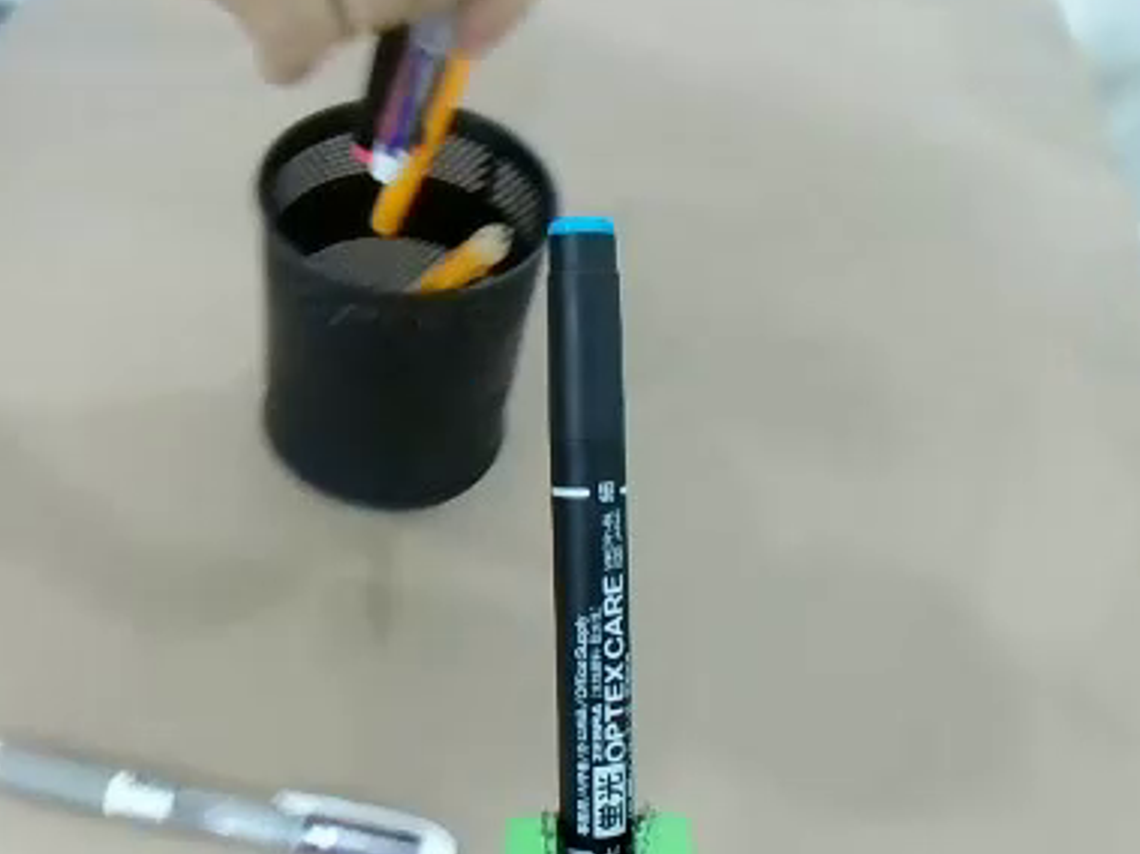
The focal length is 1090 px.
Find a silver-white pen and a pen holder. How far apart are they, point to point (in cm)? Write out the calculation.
Silver-white pen: at (401, 846), depth ≈ 28.3 cm
Pen holder: at (389, 380), depth ≈ 28.9 cm
Difference in the image plane ≈ 12.5 cm
Depth difference = 28.9 - 28.3 = 0.6 cm
Total distance = sqrt(difference in the image plane^2 + depth difference^2) = sqrt(12.5^2 + 0.6^2) = 12.5 cm
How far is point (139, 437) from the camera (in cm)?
33.5
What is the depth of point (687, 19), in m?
0.521
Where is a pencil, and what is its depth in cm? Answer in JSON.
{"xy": [488, 245], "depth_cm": 28.5}
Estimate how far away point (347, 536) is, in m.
0.332
